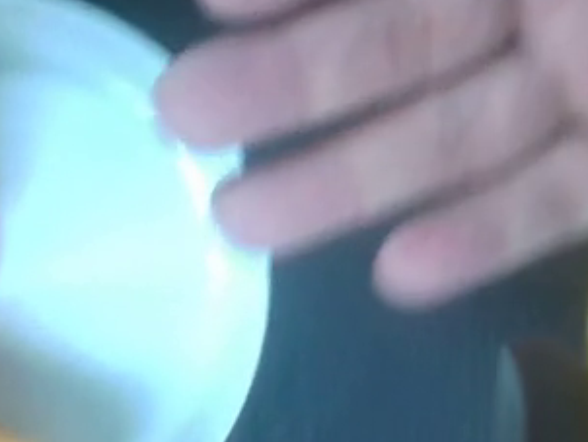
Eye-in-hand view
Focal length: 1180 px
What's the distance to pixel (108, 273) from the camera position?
37.5 cm

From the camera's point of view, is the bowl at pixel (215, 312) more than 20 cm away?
yes

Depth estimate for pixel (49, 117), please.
36.2 cm

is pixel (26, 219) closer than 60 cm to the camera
yes

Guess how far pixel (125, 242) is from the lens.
37.6 cm

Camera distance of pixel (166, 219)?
37.9 cm

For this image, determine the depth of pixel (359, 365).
42.0 cm

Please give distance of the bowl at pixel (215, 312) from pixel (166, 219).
3.6 cm

